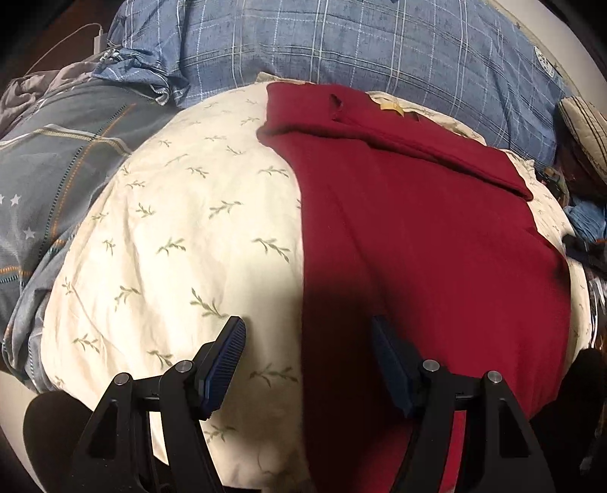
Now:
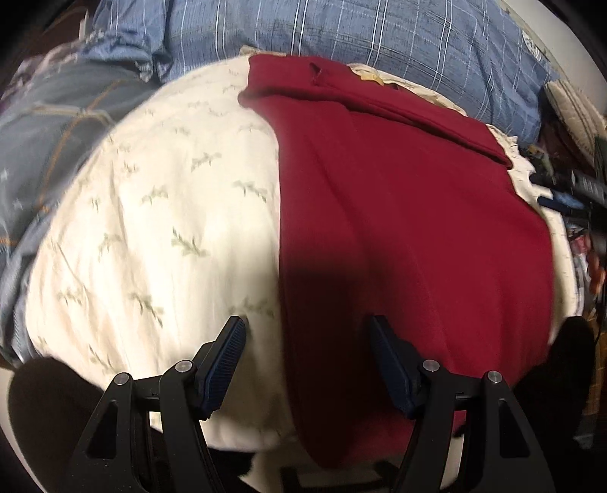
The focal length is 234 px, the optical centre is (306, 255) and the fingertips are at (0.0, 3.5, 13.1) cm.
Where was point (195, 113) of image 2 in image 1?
[212, 149]
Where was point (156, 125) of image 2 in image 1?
[172, 160]
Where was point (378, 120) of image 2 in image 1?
[400, 158]
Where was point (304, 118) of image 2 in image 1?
[325, 158]
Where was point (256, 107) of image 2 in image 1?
[275, 146]
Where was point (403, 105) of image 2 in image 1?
[426, 141]
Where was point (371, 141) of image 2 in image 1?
[396, 185]
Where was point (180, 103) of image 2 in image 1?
[197, 135]
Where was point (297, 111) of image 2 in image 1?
[318, 150]
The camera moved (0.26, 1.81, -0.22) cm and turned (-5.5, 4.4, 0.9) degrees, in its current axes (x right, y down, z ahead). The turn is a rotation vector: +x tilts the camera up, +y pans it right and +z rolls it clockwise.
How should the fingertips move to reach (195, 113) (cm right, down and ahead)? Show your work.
Same point in image 1: (212, 149)
Lens distortion: too large to triangulate
Estimated depth ≈ 14.8 cm
Right of the camera ≈ -9.0 cm
Down from the camera ≈ -11.6 cm
Offset = (right, down, depth) - fingertips = (-9.0, -11.6, 14.8) - (0.0, 3.5, 13.1) = (-9.0, -15.1, 1.7) cm
Between the fingers? no
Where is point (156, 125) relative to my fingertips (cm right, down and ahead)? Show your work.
Same point in image 1: (172, 160)
Lens distortion: too large to triangulate
Estimated depth ≈ 13.9 cm
Right of the camera ≈ -12.2 cm
Down from the camera ≈ -10.6 cm
Offset = (right, down, depth) - fingertips = (-12.2, -10.6, 13.9) - (0.0, 3.5, 13.1) = (-12.2, -14.1, 0.8) cm
Between the fingers? no
